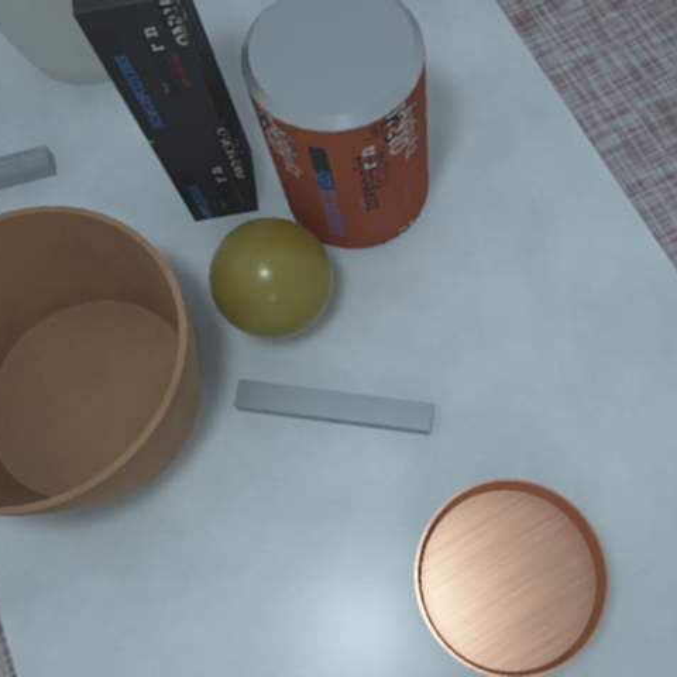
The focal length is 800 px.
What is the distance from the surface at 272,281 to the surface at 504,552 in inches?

6.1

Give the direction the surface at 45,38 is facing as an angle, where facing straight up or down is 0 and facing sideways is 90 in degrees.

87

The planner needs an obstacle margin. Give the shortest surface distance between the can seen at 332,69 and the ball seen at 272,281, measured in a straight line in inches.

0.3

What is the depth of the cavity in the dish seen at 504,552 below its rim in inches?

0.7

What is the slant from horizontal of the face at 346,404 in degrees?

0

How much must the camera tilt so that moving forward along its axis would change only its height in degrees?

22

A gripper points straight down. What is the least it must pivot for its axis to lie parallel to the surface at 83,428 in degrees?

90

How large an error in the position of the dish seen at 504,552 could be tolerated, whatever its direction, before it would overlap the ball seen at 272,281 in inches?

4.0

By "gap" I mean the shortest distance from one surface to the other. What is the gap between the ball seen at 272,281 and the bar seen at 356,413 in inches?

0.8

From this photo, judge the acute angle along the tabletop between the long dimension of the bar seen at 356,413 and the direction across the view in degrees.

10

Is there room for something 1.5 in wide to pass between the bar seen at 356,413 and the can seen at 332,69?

Yes

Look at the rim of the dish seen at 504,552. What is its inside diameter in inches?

3.0

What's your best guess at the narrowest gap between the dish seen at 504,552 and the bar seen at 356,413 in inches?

1.3

